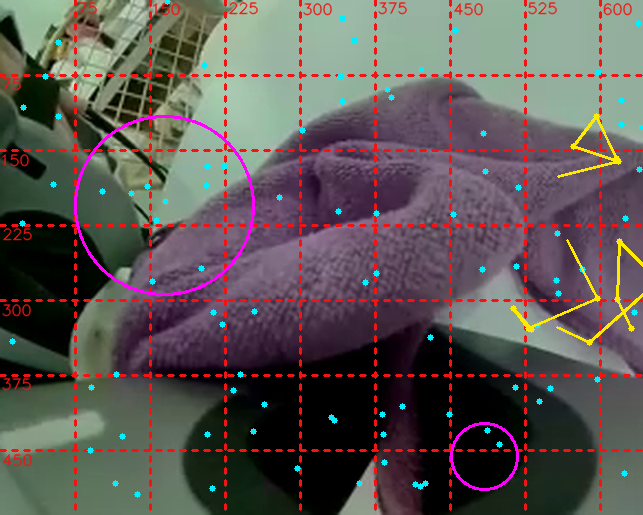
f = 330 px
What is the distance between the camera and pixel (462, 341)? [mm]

Approx. 89 millimeters

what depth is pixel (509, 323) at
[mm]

Approx. 106 millimeters

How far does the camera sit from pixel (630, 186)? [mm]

Approx. 83 millimeters

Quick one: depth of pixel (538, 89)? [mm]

Approx. 108 millimeters

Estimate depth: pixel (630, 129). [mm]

Approx. 85 millimeters

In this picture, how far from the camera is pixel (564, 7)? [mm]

Approx. 97 millimeters

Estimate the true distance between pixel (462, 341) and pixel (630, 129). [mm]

Approx. 102 millimeters

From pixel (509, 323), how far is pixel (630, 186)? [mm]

Approx. 66 millimeters

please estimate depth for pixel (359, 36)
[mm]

Approx. 170 millimeters

